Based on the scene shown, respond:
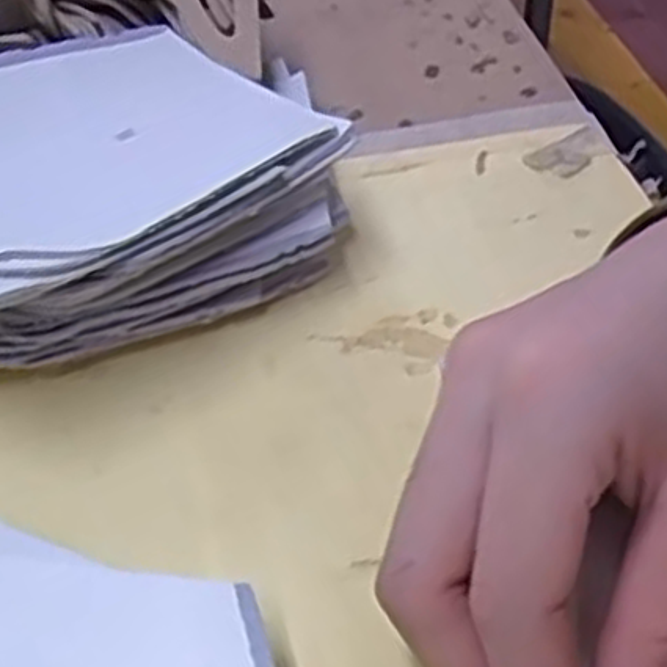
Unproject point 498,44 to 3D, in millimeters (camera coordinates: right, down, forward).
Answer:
(64, -111, 414)

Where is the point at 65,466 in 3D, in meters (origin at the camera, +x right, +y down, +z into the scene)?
(-0.066, 0.033, 0.280)

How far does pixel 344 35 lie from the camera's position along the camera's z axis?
0.423 meters

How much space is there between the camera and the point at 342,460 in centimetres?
28.1

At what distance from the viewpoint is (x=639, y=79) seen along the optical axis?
1.765 m

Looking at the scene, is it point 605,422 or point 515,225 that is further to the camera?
point 515,225

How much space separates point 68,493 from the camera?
27.4 cm

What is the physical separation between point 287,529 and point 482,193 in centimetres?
13.9

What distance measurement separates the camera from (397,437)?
11.22 inches

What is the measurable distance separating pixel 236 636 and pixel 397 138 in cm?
20.2

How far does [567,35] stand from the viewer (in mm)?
1793

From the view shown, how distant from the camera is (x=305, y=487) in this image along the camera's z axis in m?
0.276

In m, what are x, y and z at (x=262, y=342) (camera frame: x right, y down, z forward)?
(-0.019, 0.002, 0.309)

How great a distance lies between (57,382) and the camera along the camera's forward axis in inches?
11.74

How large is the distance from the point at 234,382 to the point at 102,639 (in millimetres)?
93

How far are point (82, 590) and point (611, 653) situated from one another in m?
0.107

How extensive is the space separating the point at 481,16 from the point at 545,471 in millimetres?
274

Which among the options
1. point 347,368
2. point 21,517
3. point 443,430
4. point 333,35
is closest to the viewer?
point 443,430

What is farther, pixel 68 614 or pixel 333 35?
pixel 333 35

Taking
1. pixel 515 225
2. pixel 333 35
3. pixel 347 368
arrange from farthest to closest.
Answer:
pixel 333 35 → pixel 515 225 → pixel 347 368

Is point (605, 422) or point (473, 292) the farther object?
point (473, 292)

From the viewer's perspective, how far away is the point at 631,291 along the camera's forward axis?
218mm

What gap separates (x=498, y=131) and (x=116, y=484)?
182 millimetres
